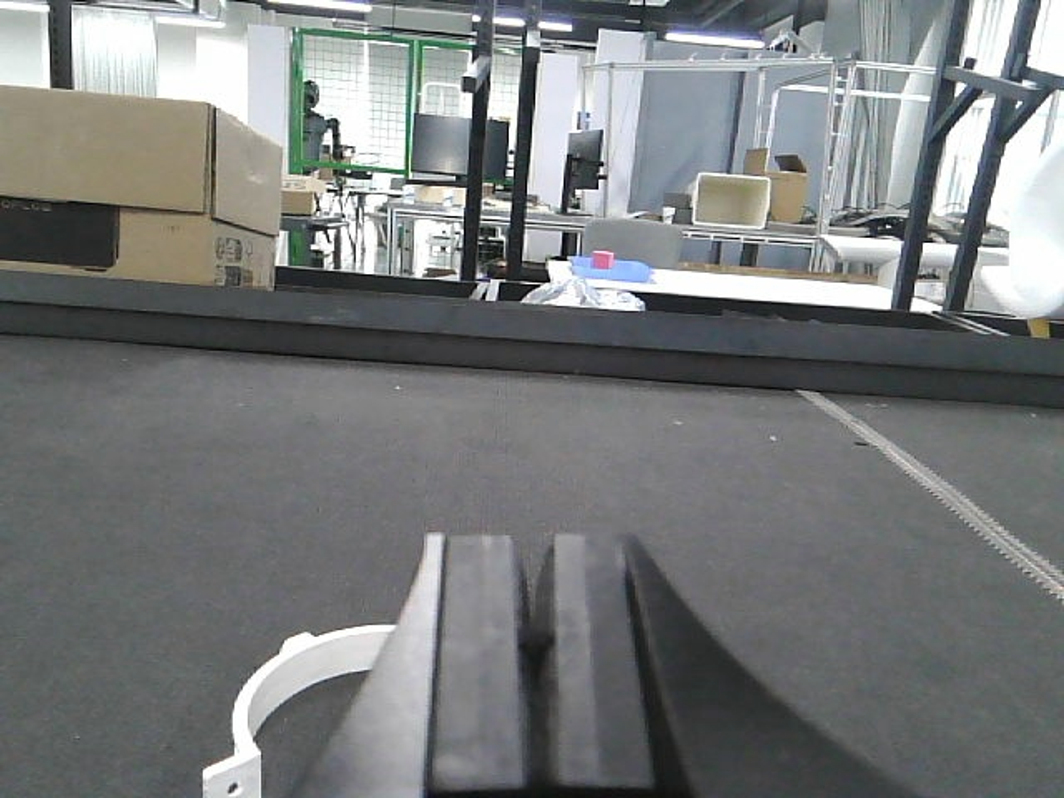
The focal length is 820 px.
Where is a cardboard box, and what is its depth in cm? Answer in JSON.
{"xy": [183, 157], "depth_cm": 98.1}
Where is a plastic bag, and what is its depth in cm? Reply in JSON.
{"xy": [571, 291], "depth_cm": 179.6}
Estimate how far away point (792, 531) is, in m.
0.607
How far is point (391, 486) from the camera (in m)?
0.639
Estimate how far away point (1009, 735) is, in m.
0.391
